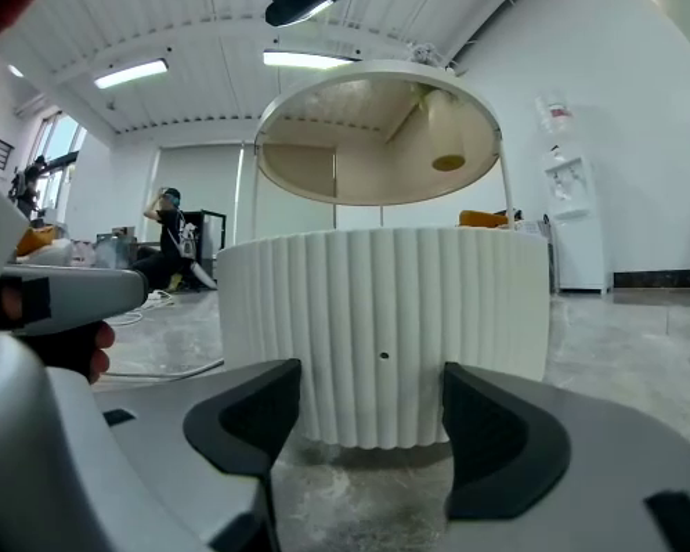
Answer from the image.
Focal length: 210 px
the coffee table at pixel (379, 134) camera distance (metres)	0.38
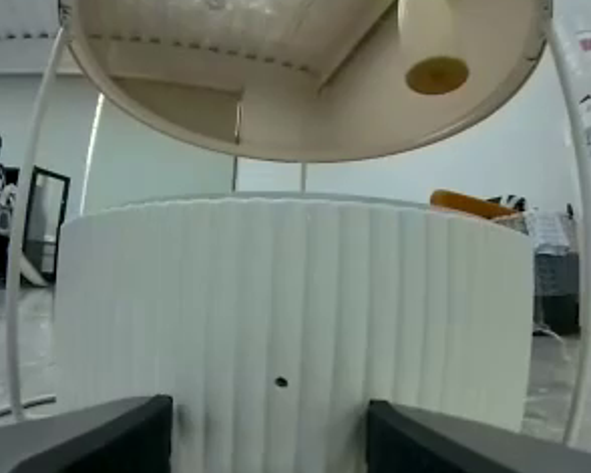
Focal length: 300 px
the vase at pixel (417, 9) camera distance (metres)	0.28
